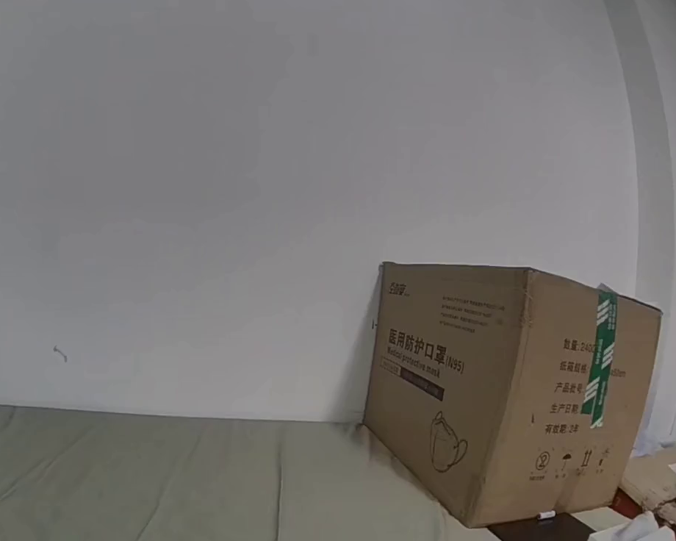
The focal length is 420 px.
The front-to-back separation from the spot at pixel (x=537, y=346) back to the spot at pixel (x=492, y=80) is 68.7 centimetres.
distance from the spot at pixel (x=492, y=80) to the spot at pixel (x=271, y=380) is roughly 129.8 centimetres
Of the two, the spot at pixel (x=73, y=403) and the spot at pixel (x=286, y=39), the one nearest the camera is the spot at pixel (x=73, y=403).
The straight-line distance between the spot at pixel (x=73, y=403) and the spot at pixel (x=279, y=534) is 75.7 centimetres.
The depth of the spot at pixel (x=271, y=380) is 115.9 centimetres.
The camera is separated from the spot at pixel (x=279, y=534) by 57.8 centimetres.
